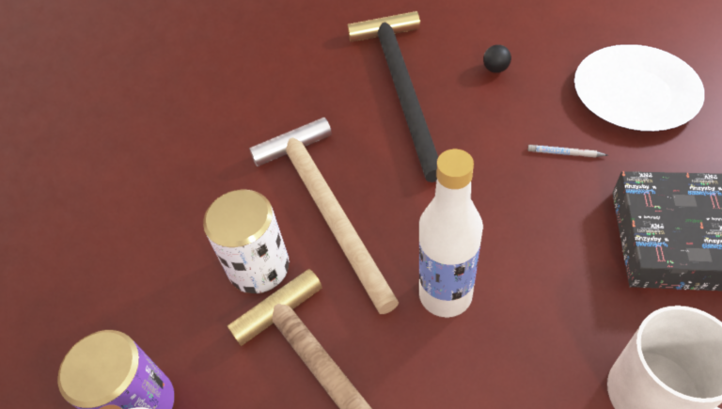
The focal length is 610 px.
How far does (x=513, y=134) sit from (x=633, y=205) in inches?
7.56

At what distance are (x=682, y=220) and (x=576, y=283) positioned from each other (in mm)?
133

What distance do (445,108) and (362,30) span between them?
19.4 cm

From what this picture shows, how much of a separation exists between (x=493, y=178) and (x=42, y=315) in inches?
22.49

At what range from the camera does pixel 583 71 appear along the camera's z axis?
865 millimetres

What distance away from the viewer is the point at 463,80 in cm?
89.6

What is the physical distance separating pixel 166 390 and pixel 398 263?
288 millimetres

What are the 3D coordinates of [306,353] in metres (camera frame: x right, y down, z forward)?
(-0.056, 0.156, 0.642)

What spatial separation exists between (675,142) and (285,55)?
22.48 inches

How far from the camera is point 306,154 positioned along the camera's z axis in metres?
0.804

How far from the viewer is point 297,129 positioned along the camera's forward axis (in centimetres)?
82.9

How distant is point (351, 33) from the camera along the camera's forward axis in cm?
94.5

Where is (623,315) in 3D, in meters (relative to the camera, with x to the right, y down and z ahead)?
(0.285, 0.120, 0.665)

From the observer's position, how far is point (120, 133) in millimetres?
887

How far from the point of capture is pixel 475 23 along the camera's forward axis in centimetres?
96.7

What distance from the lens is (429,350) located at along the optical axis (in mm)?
659

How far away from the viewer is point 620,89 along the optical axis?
0.855 m

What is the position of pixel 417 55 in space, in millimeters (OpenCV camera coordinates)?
(87, -227, 935)
